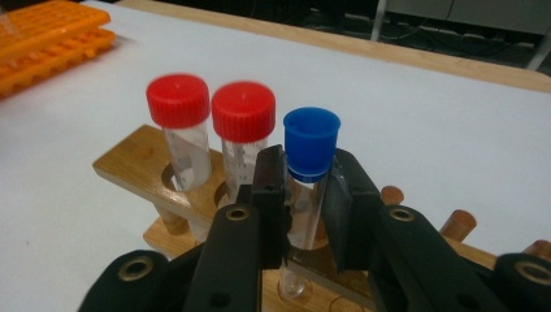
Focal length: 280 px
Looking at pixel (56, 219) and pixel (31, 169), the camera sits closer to pixel (56, 219).
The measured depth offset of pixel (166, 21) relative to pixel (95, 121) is 186 millimeters.
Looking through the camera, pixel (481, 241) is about 193 millimeters away.
